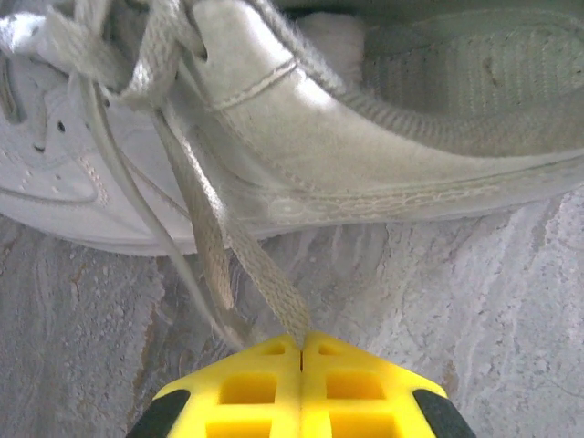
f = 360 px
i need the depth for pixel <528, 68>
Answer in inches.
5.2
i need the depth for pixel <8, 228>
Answer in inches.
8.1
i need the depth for pixel <447, 318>
Answer in inches.
6.0
i need the depth for pixel <29, 362>
Answer in inches.
7.9
i need the depth for pixel <296, 317>
Answer in inches.
3.4
i need the depth for pixel <48, 409>
Answer in inches.
7.7
